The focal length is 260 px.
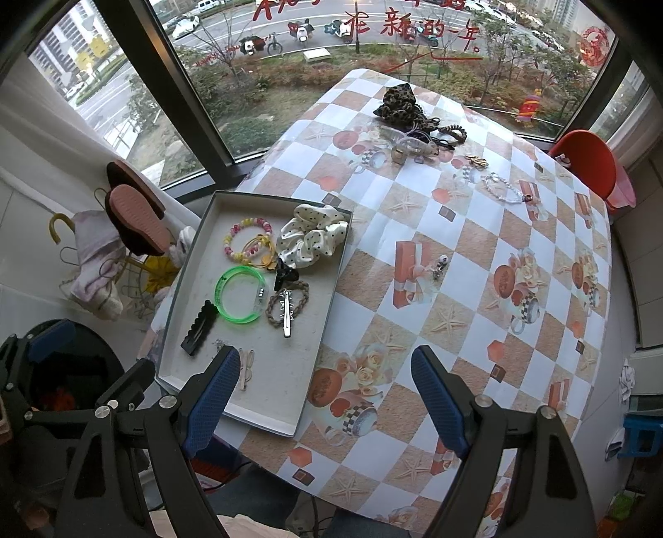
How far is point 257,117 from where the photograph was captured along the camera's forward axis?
113.2 centimetres

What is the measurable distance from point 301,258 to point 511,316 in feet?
1.041

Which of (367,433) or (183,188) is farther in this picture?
(183,188)

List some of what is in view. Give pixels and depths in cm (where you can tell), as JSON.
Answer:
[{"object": "table", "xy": [476, 256], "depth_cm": 32.9}, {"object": "red chair", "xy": [589, 161]}]

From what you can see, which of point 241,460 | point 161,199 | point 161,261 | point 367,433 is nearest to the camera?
point 367,433

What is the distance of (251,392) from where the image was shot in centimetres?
30.2

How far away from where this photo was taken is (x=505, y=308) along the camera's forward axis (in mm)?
304

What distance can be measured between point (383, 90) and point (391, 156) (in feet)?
0.733

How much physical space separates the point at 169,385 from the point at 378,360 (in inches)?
11.17

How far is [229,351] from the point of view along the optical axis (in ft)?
0.357

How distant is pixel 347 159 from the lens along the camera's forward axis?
0.385 meters

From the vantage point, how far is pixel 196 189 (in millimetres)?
864

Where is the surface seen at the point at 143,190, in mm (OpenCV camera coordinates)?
(-480, -242, 515)

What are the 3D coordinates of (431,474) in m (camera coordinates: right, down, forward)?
(0.147, 0.266, 0.254)

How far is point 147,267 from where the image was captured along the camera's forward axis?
2.372 ft

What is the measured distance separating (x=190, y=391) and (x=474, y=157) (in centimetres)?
52.2

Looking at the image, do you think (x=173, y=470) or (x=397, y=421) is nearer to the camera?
(x=173, y=470)

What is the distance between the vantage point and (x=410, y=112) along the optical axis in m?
0.374
